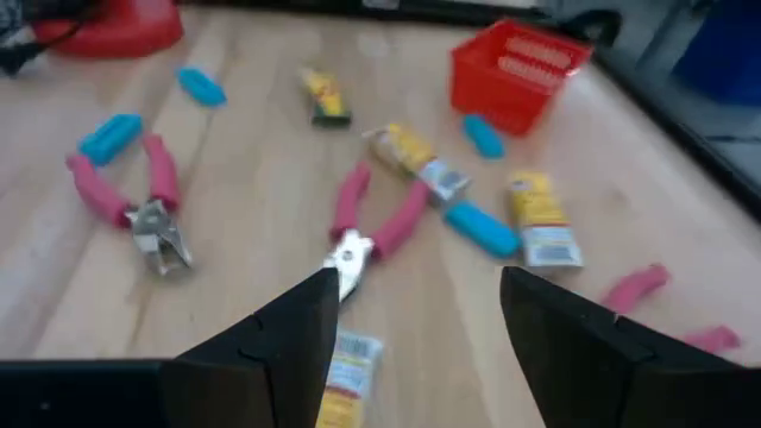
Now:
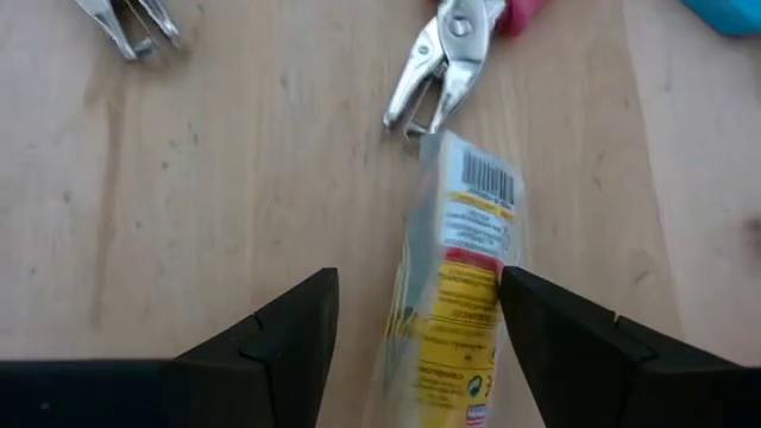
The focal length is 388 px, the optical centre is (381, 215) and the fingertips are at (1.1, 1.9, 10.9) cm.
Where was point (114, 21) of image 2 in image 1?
[158, 255]
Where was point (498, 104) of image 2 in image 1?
[369, 299]
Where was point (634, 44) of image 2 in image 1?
[449, 263]
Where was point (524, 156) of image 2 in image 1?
[384, 328]
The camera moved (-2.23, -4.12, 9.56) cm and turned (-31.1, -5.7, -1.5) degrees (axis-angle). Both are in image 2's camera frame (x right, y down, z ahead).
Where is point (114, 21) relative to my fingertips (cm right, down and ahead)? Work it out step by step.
In image 1: (158, 255)
Lens distortion: small
Without the rotation = (158, 255) rotated by (31.1, 5.7, 1.5) degrees = (190, 30)
Parallax in x = 190 − 114 = 76 px
Pixels from centre = 190 − 381 = -191 px
Depth = (focal length × move right − pixels from centre × move ahead) ÷ parallax = (388 × (-2.23) − (-191) × 9.56) ÷ 76 = (-865.24 − (-1825.96)) ÷ 76 = 960.72 ÷ 76 = 12.6 cm
Right of the camera ≈ -8.8 cm
Down from the camera ≈ -6.3 cm
From the fingertips = (right, down, depth) − fingertips = (-8.8, -6.3, 12.6) − (1.1, 1.9, 10.9) = (-9.9, -8.2, 1.7) cm
Would the fingertips close on that exact spot? no
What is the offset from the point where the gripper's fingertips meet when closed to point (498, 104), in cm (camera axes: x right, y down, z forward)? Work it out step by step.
In image 1: (369, 299)
Lens distortion: small
Without the rotation = (369, 299) rotated by (31.1, 5.7, 1.5) degrees = (410, 82)
Parallax in x = 410 − 498 = -88 px
Pixels from centre = 410 − 381 = 29 px
Depth = (focal length × move right − pixels from centre × move ahead) ÷ parallax = (388 × (-2.23) − 29 × 9.56) ÷ (-88) = (-865.24 − 277.24) ÷ (-88) = -1142.48 ÷ (-88) = 13.0 cm
Right of the camera = (x − centre x) × depth ÷ focal length = (498 − 381) × 13.0 ÷ 388 = 3.9 cm
Down from the camera = (y − centre y) × depth ÷ focal length = (104 − 215) × 13.0 ÷ 388 = -3.7 cm
From the fingertips = (right, down, depth) − fingertips = (3.9, -3.7, 13.0) − (1.1, 1.9, 10.9) = (2.8, -5.6, 2.1) cm
Would the fingertips close on that exact spot? no
